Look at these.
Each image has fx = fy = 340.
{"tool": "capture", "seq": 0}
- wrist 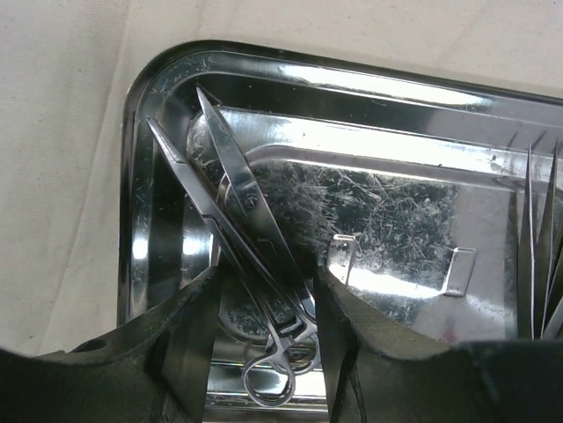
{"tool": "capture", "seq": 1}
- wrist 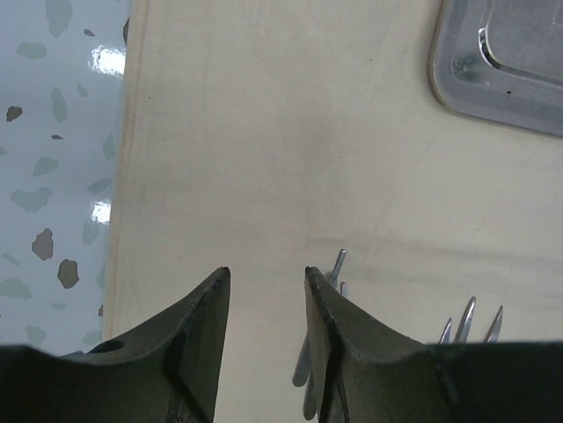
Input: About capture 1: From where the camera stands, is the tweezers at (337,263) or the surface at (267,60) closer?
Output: Between the tweezers at (337,263) and the surface at (267,60), the one that comes first in depth is the surface at (267,60).
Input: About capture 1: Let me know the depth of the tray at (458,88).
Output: The distance from the camera to the tray at (458,88) is 0.228 meters.
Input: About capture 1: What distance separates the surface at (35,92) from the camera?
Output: Along the camera's viewing axis, the surface at (35,92) is 0.186 meters out.
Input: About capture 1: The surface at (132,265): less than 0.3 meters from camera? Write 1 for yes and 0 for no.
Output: 1
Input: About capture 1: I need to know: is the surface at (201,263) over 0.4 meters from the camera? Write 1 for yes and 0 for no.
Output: 0
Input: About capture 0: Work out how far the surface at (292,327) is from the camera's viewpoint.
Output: Looking through the camera, the surface at (292,327) is about 0.156 meters away.
